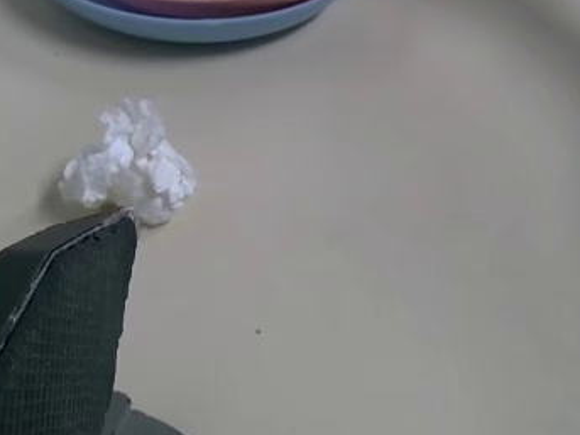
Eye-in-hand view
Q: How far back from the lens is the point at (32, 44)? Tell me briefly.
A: Looks like 13.0 in.
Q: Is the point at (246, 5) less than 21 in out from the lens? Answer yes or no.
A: Yes
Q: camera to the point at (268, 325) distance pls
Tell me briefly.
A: Approximately 9.3 in.
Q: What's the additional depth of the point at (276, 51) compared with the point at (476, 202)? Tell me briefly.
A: Just about 2.4 in.
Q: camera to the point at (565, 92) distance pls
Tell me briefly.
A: Looks like 13.1 in.
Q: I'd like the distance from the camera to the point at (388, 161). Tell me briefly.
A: Depth: 11.5 in.
